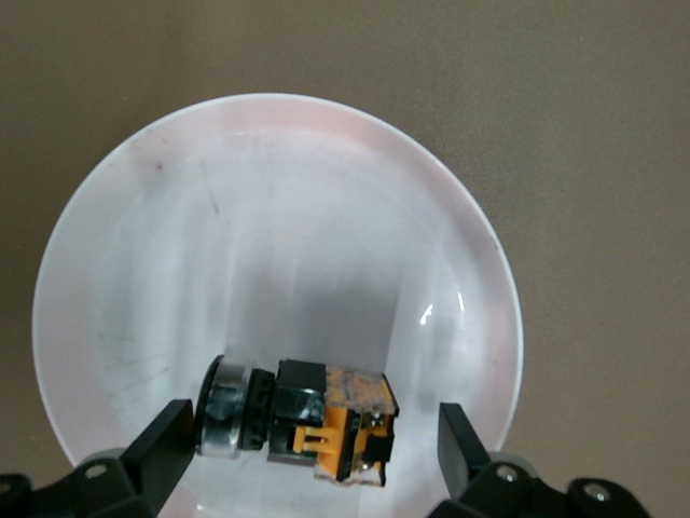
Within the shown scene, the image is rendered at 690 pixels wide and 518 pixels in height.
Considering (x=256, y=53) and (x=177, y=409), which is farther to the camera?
(x=256, y=53)

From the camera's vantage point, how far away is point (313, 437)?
0.462 feet

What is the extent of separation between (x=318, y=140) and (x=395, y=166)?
31 mm

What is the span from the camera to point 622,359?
164mm

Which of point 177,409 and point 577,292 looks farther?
point 577,292

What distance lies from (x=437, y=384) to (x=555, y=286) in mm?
61

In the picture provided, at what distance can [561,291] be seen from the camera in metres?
0.163

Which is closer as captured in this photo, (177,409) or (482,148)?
(177,409)

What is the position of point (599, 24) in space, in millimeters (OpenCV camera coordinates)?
(94, -88, 154)

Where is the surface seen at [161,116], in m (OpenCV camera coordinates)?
(-0.076, -0.059, 0.170)

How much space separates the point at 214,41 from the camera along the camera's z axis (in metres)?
0.165

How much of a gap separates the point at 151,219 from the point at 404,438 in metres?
0.136

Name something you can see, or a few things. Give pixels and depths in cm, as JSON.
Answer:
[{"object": "orange switch", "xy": [334, 426], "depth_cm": 13.9}]

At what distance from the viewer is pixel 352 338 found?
0.554 ft

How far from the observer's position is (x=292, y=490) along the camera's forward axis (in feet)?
0.577

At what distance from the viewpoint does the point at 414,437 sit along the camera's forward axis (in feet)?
0.551

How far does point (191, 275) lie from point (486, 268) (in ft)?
0.382

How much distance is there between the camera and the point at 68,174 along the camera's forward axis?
6.88 inches
